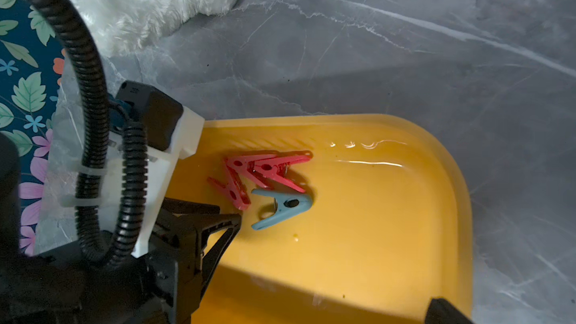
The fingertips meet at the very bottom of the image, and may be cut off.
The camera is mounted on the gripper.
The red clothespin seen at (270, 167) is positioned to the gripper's left.
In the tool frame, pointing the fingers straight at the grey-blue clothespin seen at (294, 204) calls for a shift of 0.4 centimeters to the right and 4.1 centimeters down.
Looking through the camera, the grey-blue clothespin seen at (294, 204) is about 22.2 centimeters away.
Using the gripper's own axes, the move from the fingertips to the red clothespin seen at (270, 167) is 1.7 centimeters to the left, 2.0 centimeters down and 14.2 centimeters forward.
